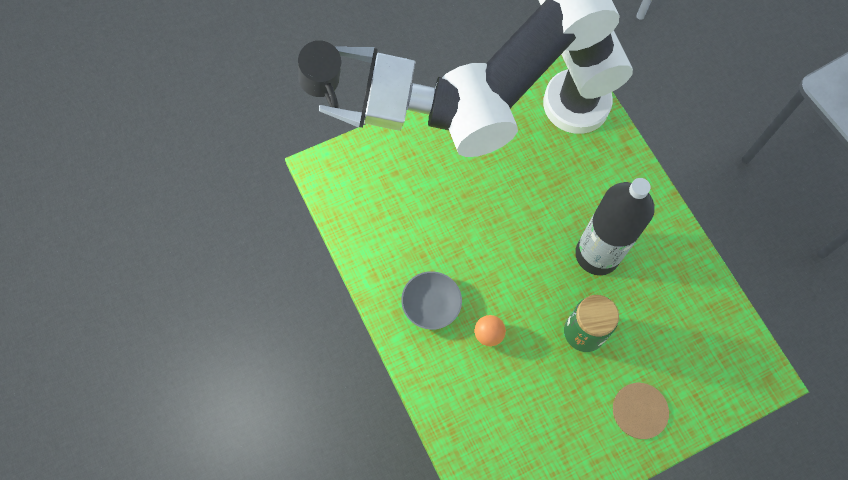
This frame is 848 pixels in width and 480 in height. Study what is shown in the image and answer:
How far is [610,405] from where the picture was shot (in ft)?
5.102

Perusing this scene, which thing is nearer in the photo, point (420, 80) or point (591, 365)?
point (591, 365)

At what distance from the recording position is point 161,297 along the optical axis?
2572 millimetres

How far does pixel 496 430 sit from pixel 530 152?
1.840ft

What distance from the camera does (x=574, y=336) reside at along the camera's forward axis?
154.0 centimetres

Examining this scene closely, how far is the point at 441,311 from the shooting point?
1.605 m

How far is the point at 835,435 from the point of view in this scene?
8.164 ft

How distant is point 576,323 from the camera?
150.3 centimetres

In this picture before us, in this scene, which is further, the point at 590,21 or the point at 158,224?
the point at 158,224

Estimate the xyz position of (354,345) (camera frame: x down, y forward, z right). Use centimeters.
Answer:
(31.1, 253.9, -20.5)

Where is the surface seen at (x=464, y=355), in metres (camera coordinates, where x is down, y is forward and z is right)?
(0.212, 1.580, 0.074)

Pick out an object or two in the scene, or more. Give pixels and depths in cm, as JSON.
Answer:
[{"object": "jar", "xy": [591, 323], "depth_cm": 148.5}, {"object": "bowl", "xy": [431, 300], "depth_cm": 161.2}]

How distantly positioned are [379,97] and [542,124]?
515mm

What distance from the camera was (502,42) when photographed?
2937mm

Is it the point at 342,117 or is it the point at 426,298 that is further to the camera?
the point at 426,298

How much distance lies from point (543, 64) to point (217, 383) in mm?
1524

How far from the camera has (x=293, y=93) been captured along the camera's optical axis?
2.839 metres

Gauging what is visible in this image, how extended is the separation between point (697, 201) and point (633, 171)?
111.3 cm
